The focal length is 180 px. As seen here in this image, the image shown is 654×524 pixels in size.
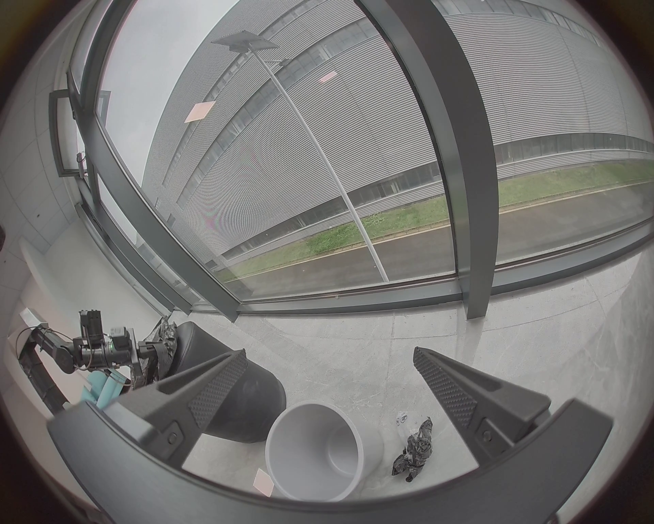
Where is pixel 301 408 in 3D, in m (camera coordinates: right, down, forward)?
(-0.058, 0.335, 0.332)

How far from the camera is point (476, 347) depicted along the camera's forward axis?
0.395 m

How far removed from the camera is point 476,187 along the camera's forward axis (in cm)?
22.8

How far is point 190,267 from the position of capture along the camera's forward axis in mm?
1004

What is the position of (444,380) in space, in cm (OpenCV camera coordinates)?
(5.2, 5.2, 6.0)

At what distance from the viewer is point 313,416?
0.343 m

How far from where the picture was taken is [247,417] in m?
0.413

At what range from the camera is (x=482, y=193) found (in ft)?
0.750

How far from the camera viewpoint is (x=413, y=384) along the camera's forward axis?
0.427 meters

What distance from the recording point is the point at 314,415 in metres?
0.342

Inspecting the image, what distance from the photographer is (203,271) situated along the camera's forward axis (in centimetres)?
107.4

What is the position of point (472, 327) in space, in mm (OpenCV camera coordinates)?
(460, 206, 441)
